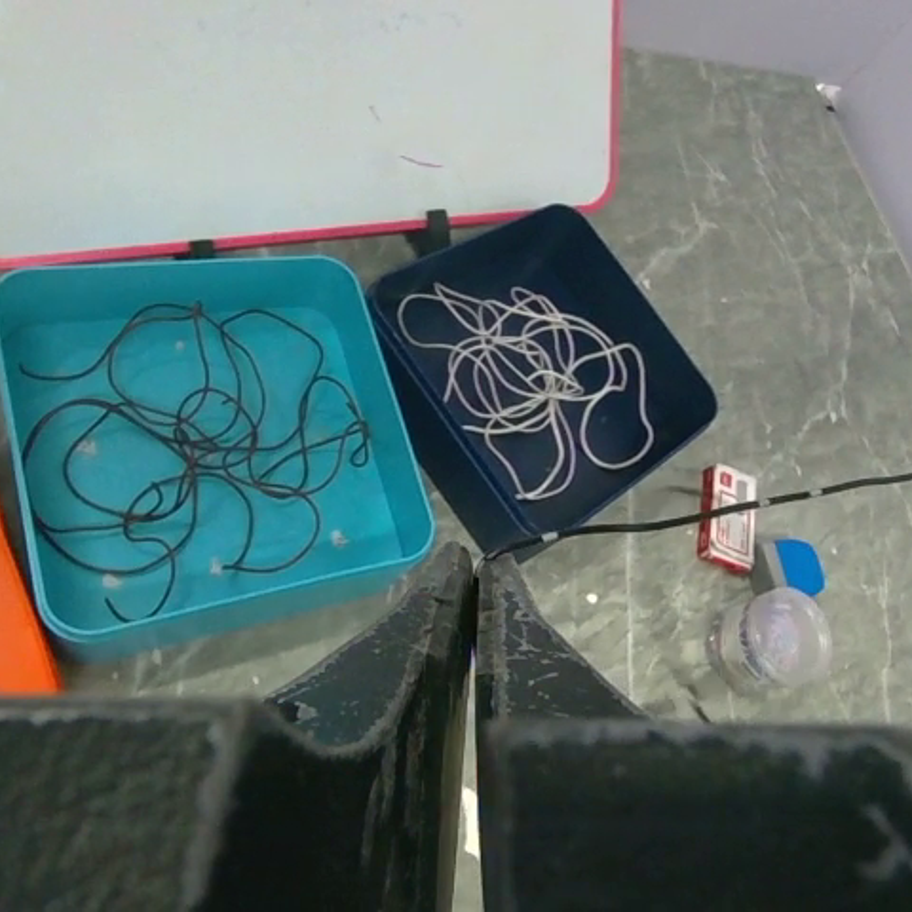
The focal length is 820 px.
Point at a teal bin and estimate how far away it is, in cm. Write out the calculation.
Location: (179, 551)
Edges: (15, 472), (397, 409)
Apparent size = √((397 - 15)² + (472 - 409)²) = 387 px
Physical size ≈ 19.3 cm
Depth = focal length × physical size / apparent size = 820 × 19.3 / 387 = 40.9 cm
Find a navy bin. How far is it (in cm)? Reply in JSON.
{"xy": [544, 255], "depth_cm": 59.2}
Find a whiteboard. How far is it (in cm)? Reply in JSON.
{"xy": [135, 128], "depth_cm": 42.9}
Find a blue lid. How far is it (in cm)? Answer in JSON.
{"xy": [800, 561], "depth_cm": 57.6}
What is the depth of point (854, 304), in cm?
75.7
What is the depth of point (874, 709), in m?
0.582
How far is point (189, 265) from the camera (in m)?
0.425
